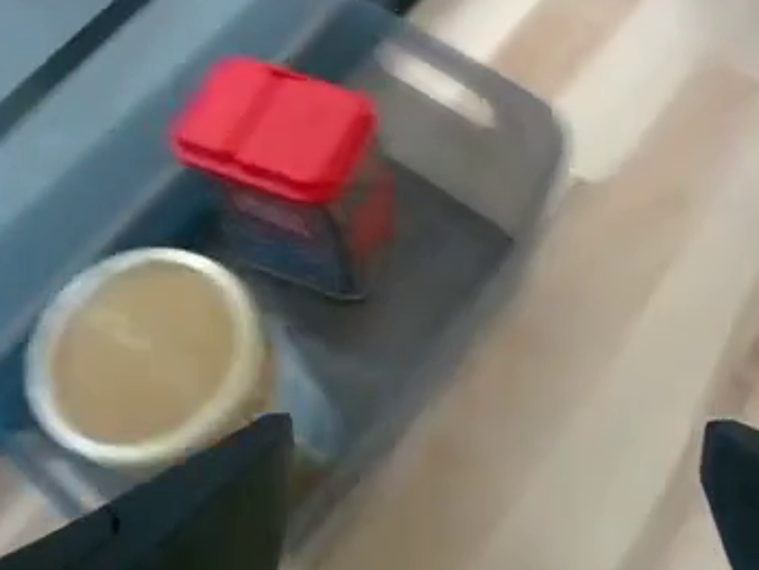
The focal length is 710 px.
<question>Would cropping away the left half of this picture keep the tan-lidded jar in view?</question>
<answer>no</answer>
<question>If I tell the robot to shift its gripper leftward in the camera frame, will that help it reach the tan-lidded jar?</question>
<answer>yes</answer>
